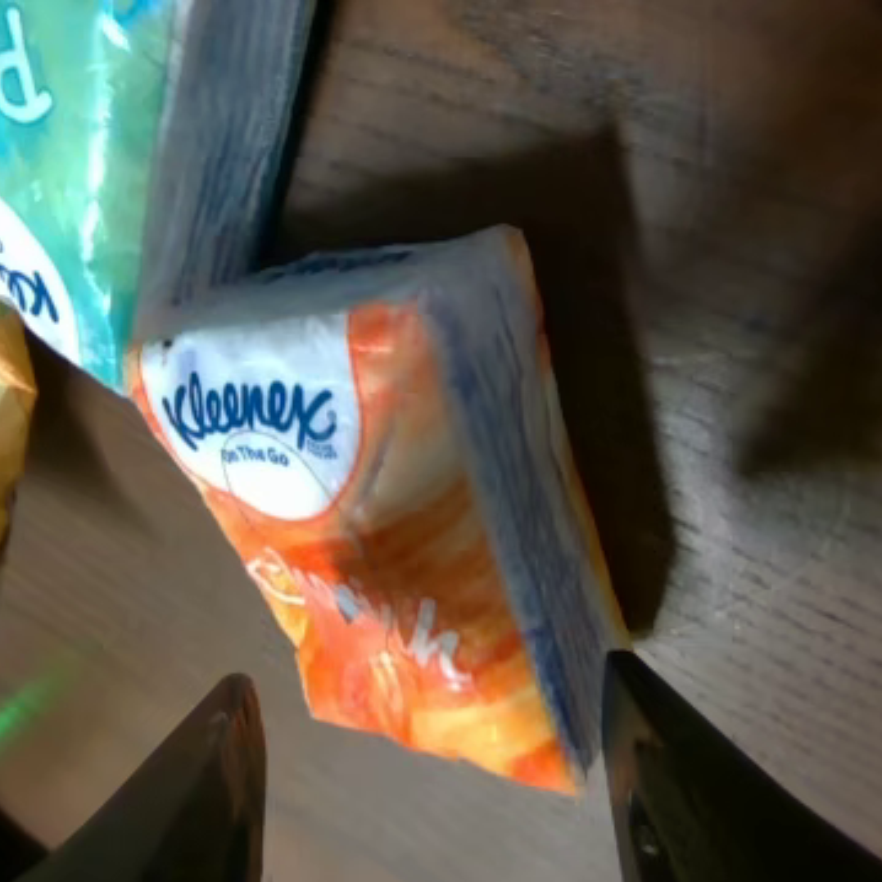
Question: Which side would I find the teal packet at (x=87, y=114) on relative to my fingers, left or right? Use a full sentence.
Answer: From the hand's current position, the teal packet at (x=87, y=114) is to the left.

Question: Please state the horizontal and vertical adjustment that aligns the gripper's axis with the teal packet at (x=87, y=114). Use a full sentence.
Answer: The in-plane displacement from the gripper axis to the teal packet at (x=87, y=114) amounts to 3.5 centimetres left and 6.7 centimetres up.

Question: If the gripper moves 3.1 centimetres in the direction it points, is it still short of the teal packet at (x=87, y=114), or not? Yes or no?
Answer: No.

